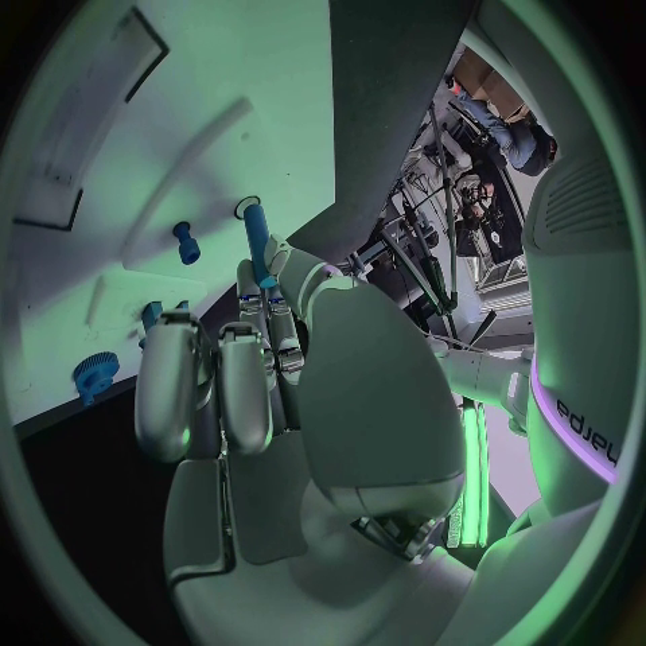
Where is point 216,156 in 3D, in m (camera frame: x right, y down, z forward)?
(-0.055, -0.072, 0.074)

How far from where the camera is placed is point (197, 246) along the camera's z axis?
9.6 cm

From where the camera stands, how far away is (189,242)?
0.302ft

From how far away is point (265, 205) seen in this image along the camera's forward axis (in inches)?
5.48

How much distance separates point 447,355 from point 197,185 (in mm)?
492

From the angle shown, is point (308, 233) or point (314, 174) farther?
point (308, 233)

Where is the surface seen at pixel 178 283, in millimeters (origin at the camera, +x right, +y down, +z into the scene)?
(-128, -29, 137)

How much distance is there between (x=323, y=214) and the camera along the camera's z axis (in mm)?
233

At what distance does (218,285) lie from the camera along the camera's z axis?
20.3cm

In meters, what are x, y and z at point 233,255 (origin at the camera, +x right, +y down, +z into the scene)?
(-0.086, -0.055, 0.169)

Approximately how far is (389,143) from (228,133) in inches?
7.07

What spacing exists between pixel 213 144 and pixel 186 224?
0.152ft

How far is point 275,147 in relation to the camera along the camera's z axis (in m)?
0.096

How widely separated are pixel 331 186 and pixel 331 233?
135 millimetres

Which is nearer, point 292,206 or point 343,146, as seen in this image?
point 343,146

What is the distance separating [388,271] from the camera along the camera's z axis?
1.353 meters

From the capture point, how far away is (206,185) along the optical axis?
3.29 inches

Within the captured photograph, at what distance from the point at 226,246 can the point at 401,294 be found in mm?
1418

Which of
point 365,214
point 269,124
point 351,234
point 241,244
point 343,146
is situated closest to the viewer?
point 269,124

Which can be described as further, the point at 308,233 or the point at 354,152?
the point at 308,233

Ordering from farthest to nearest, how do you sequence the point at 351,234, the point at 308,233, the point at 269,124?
the point at 351,234, the point at 308,233, the point at 269,124

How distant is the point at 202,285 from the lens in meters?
0.174

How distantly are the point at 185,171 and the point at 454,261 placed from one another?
698mm
